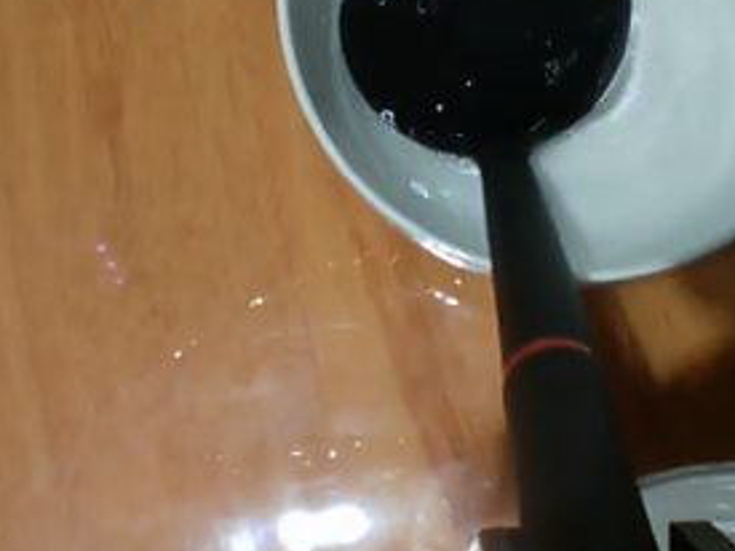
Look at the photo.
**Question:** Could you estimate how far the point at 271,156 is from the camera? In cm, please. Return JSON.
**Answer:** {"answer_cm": 44.1}

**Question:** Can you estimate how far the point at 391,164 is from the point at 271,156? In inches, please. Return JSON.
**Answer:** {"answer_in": 2.3}

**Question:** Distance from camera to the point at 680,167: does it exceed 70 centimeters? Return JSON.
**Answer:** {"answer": false}

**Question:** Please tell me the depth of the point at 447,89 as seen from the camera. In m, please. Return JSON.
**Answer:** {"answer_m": 0.391}

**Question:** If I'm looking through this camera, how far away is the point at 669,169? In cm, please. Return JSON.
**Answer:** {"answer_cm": 40.9}

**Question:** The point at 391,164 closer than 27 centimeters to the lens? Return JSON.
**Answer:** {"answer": false}

